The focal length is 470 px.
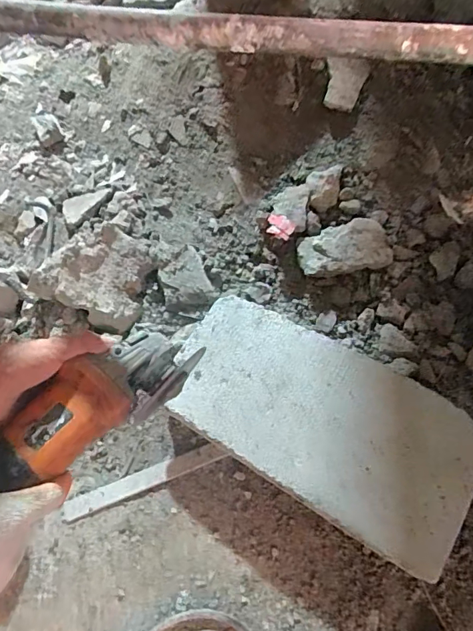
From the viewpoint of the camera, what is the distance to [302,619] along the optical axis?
1.876 ft

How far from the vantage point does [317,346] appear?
0.627 m

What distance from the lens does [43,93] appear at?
104.5 centimetres

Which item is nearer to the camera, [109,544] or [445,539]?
[445,539]

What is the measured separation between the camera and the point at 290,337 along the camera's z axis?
0.638 metres

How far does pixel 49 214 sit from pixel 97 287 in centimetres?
22.9

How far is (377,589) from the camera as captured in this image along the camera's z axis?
1.909 feet

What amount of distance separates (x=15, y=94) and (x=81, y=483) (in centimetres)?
87.4

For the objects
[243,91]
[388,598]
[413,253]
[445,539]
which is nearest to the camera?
[445,539]

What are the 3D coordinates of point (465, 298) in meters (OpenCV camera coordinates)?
(0.358, -0.027, 0.735)

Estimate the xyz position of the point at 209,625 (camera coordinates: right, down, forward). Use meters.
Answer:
(-0.033, 0.377, 0.572)

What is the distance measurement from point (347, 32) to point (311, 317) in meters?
0.489

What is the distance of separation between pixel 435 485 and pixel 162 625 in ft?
1.205

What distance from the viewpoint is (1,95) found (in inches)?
41.37

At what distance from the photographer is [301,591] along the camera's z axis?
0.588m

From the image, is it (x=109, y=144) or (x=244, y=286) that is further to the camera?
(x=109, y=144)

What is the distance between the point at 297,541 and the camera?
2.023ft

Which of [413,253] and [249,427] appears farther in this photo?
[413,253]

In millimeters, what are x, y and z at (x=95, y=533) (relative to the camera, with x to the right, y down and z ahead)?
(-189, 293, 632)

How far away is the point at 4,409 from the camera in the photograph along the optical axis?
0.393 m

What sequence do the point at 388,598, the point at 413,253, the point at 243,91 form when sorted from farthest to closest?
the point at 243,91, the point at 413,253, the point at 388,598

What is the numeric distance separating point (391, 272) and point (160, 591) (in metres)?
0.577

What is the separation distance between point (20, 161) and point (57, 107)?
6.08 inches
